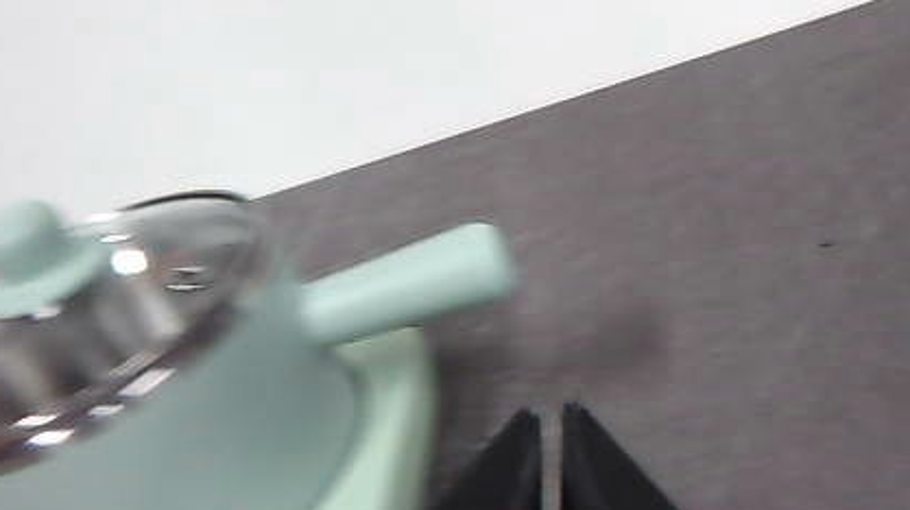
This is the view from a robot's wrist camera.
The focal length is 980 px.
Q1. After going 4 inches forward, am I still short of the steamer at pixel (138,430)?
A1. Yes

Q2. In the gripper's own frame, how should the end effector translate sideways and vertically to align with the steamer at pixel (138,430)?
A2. Left by 5.2 inches; down by 4.4 inches

